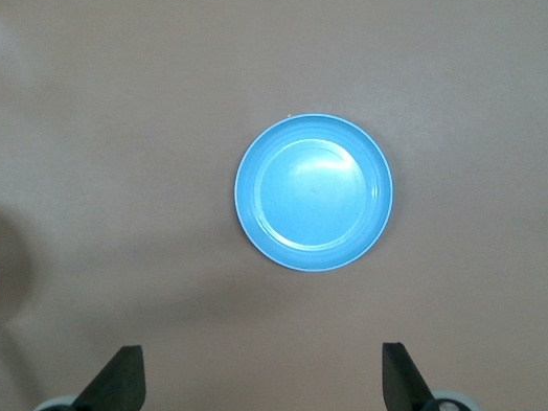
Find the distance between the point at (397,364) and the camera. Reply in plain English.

The point at (397,364) is at a depth of 12.8cm.

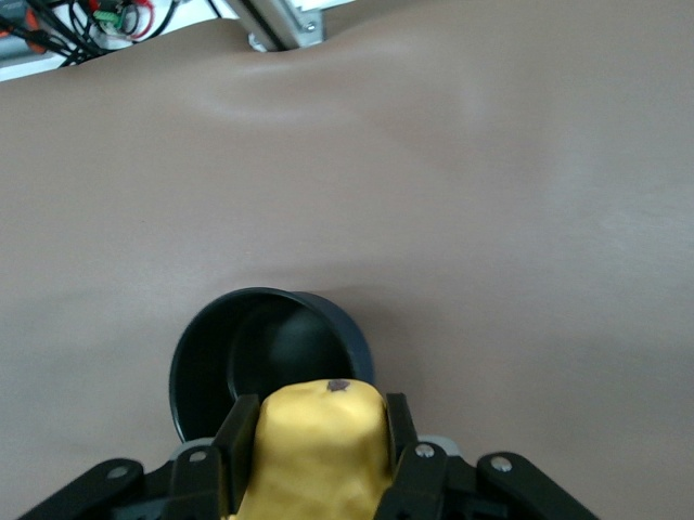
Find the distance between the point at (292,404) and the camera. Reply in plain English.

The point at (292,404) is at a depth of 13.8cm.

